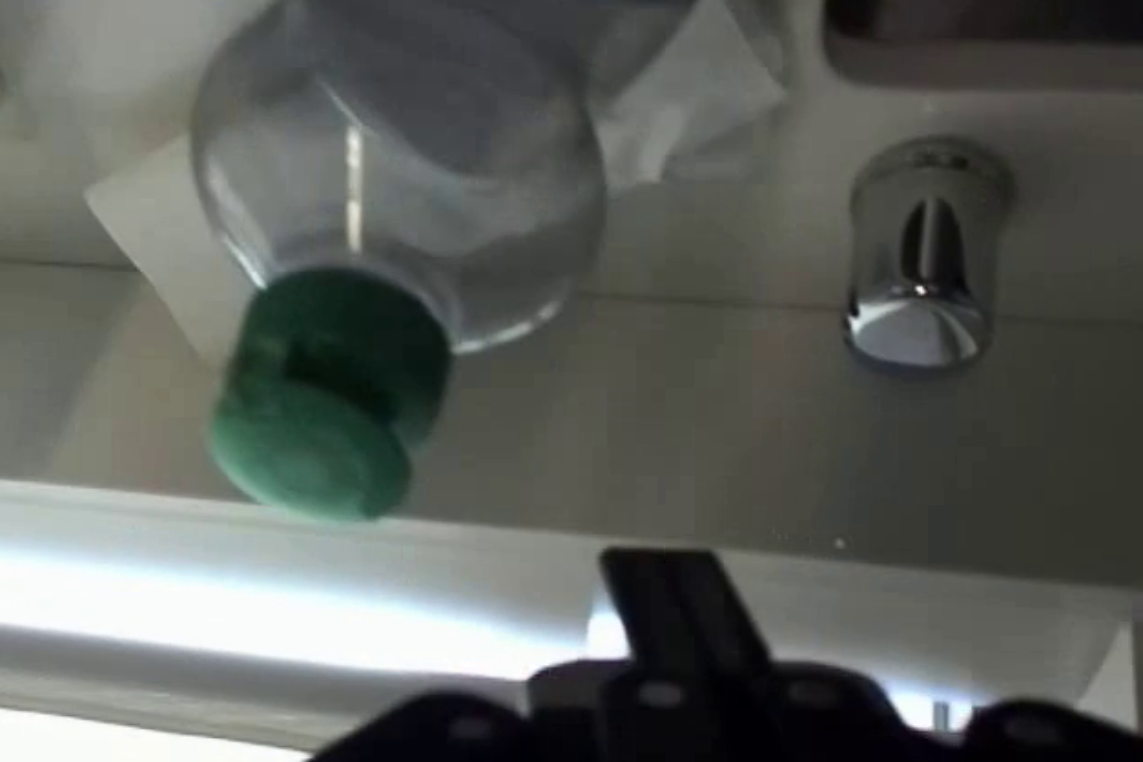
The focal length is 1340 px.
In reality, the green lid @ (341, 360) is 0.028 meters wide.
